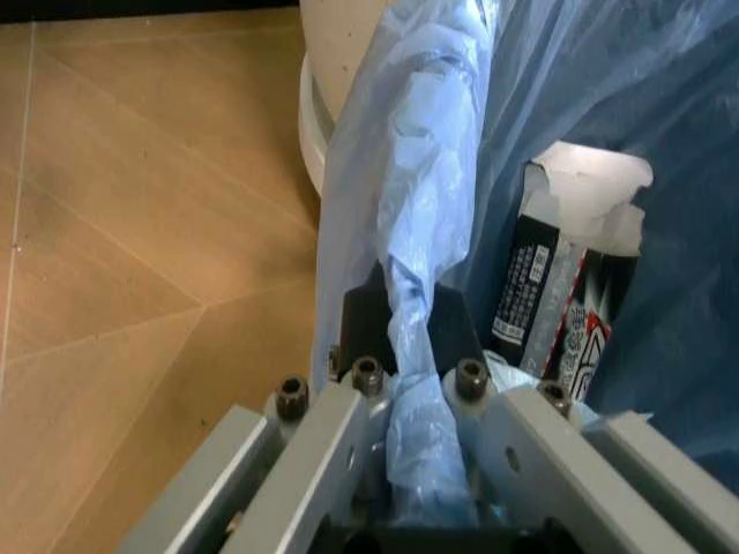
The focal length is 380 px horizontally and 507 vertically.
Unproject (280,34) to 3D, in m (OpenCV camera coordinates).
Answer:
(-0.152, -0.330, 0.665)

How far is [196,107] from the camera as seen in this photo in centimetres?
56.8

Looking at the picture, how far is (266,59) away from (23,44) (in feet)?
1.16

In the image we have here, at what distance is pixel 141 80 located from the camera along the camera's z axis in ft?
1.87

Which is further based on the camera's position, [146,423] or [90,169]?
[90,169]

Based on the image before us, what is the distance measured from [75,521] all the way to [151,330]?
0.501 feet

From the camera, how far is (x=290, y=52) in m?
0.65

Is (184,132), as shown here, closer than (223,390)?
No

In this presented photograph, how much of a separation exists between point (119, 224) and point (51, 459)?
0.22 meters

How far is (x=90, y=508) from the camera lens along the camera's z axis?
356 millimetres

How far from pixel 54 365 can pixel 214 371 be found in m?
0.17

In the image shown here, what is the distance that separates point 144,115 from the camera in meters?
0.55

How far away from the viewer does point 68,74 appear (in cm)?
55.3

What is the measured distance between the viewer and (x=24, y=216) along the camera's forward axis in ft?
1.50

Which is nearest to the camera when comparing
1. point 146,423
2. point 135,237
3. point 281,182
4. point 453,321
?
point 453,321

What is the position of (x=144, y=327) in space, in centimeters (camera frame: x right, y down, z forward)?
(-25.5, 4.3, 43.0)

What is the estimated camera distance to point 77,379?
0.40m
